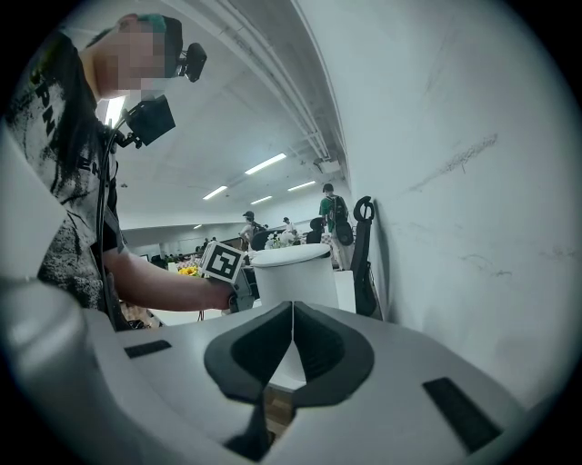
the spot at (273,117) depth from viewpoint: 2.55 meters
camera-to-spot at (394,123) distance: 0.25 meters
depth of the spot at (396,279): 0.60 meters
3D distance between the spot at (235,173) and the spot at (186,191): 2.04 meters
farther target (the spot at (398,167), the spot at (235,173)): the spot at (235,173)
